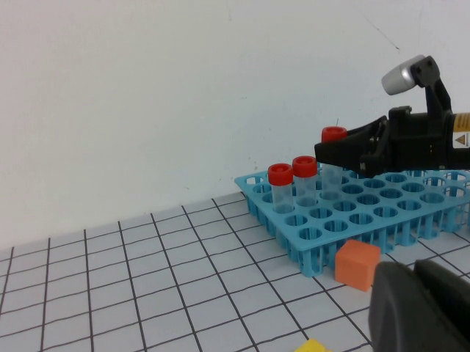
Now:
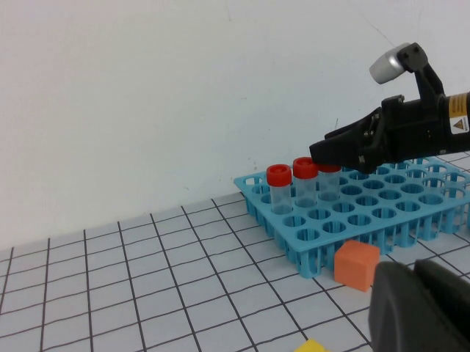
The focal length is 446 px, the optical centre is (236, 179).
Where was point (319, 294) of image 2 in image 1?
[320, 294]
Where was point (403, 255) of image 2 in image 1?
[404, 254]
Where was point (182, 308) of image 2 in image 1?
[183, 307]
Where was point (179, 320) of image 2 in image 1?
[180, 320]
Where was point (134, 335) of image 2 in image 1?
[135, 334]
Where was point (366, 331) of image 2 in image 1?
[367, 331]
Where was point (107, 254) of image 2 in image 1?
[108, 253]
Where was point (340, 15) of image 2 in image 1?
[340, 14]
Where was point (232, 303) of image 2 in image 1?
[232, 303]
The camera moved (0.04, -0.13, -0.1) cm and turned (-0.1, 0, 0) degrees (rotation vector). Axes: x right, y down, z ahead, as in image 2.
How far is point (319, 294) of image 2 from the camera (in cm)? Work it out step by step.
Match in image 1: (320, 294)
Lens distortion: small
Corrected for the turn = (320, 294) rotated by (0.1, 0, 0) degrees = (320, 293)
Disparity in x = 320 - 319 = 1 px, too small to triangulate
Depth ~ 47.3 cm
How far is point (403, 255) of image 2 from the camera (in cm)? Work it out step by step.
Match in image 1: (404, 254)
Lens distortion: small
Corrected for the turn = (404, 254) rotated by (0.1, 0, 0) degrees = (404, 253)
Disparity in y = 253 - 255 = -2 px, too small to triangulate
Depth ~ 52.1 cm
